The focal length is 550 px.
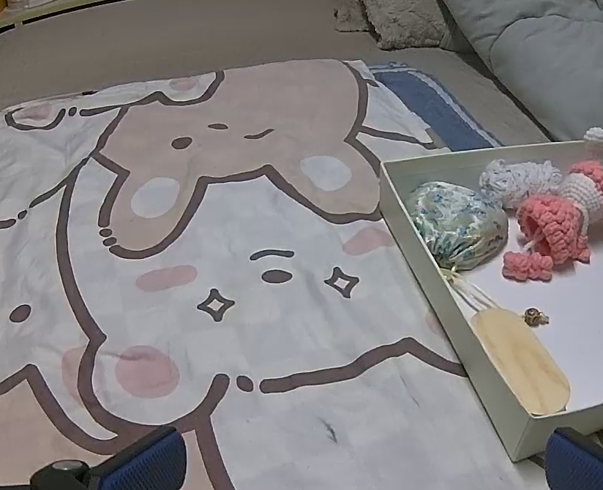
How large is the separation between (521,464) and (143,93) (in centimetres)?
61.5

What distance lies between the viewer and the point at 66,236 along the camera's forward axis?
46.9 centimetres

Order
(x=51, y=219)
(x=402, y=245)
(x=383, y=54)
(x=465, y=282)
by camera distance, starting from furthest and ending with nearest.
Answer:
(x=383, y=54), (x=51, y=219), (x=402, y=245), (x=465, y=282)

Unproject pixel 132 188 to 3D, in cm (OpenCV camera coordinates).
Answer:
(-16.9, -5.8, 52.6)

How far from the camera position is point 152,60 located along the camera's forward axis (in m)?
0.809

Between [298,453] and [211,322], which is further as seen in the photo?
[211,322]

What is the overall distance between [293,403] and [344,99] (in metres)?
0.412

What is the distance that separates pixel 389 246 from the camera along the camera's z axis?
1.484 feet

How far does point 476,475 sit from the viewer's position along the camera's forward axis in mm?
287

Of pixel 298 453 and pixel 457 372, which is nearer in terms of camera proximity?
pixel 298 453

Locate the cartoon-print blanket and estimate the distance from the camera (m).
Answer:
(75, 284), 0.422 m

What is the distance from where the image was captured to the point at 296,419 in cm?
32.6

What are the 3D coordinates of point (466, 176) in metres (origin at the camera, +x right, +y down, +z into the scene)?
(0.149, -0.065, 0.482)

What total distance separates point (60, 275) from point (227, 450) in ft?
0.735

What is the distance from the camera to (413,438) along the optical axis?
12.18 inches

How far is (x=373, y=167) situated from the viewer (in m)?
0.537

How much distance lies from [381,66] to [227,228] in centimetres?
42.6

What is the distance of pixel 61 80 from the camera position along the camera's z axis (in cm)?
76.7
